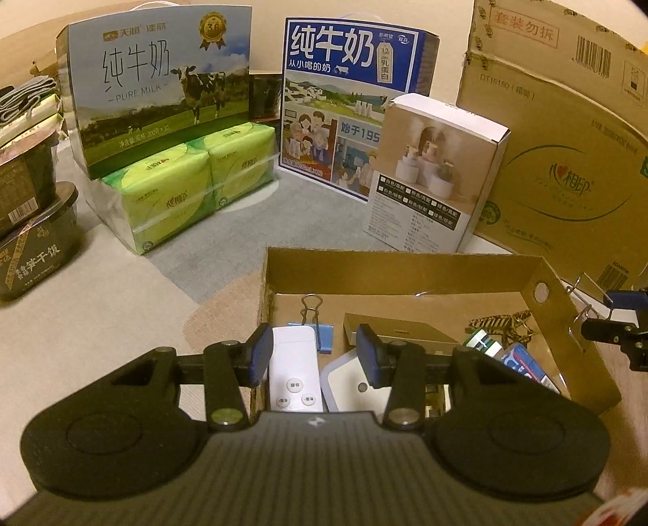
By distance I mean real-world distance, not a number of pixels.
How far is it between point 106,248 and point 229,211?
0.19 m

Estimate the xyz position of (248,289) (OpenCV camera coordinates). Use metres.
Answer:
(-0.071, 0.035, 0.313)

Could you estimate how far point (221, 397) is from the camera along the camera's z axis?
68mm

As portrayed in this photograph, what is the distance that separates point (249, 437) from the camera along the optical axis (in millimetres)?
53

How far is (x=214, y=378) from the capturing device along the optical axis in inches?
3.01

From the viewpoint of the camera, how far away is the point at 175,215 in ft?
1.14

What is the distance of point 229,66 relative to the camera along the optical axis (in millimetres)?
365

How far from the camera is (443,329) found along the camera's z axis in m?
0.29

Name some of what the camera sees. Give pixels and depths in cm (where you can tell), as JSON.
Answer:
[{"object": "big cardboard carton", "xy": [567, 134]}, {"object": "white remote", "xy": [295, 364], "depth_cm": 22.6}, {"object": "white product box", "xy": [438, 174], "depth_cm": 29.9}, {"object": "shallow cardboard tray", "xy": [409, 270], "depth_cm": 29.8}, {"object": "wire", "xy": [581, 300]}, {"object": "blue binder clip", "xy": [320, 329], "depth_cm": 26.1}]

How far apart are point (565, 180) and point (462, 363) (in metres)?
0.40

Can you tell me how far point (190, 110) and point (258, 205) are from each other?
17.4cm

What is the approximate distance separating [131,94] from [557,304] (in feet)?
1.86

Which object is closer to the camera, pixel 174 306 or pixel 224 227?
pixel 174 306

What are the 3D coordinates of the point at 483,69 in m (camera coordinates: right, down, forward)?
(0.225, -0.252, 0.302)

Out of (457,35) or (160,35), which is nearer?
(160,35)

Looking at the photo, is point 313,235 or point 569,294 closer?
point 569,294

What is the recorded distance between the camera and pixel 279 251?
271mm

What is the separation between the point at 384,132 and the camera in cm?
31.8
